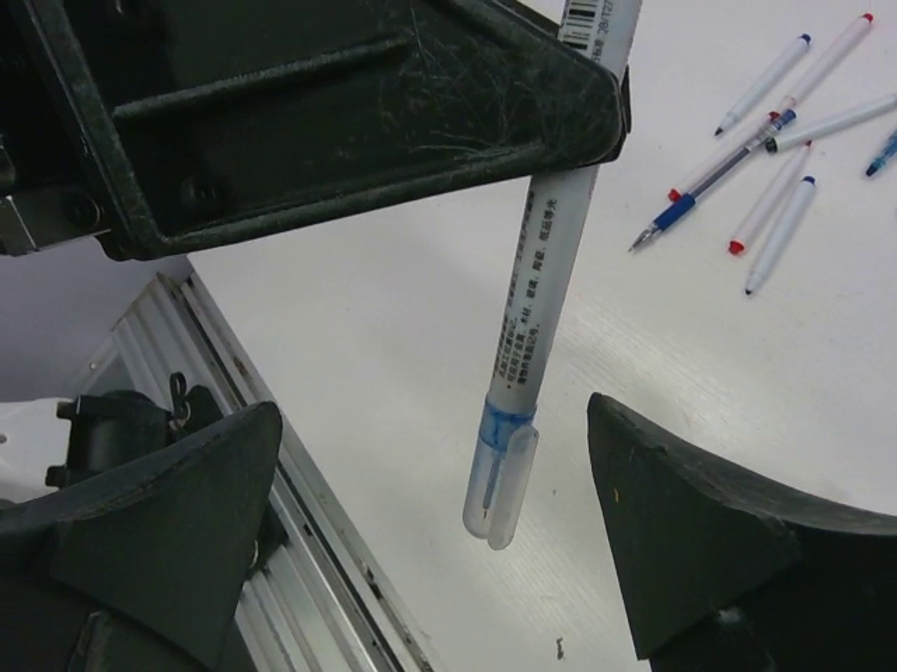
How far to the left or right of where the gripper is pointing is the white pen at (799, 203) (inches)? Leave out the unit. Use signs: + is right.

+8.8

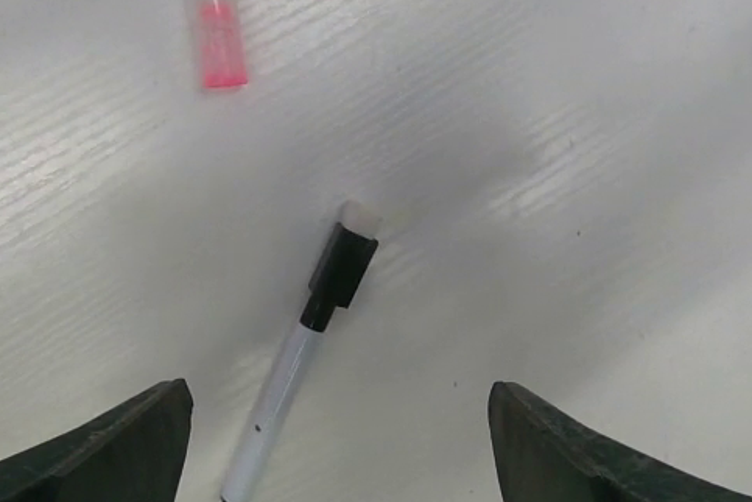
How far to the left or right of where the gripper is pointing is the translucent pink pen (inches)? Leave out the unit. Count right as positive.

-1.3

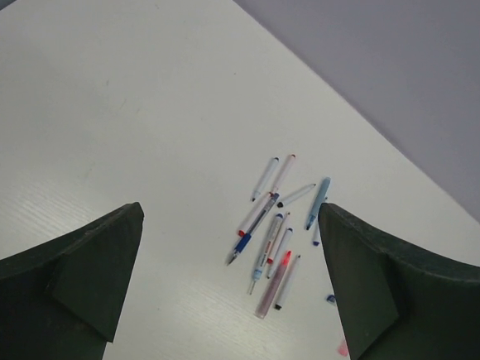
How far to the left or right of where the gripper is pointing is the white pen at (275, 161) (inches)? Leave out the unit. Use signs: + is right.

+2.3

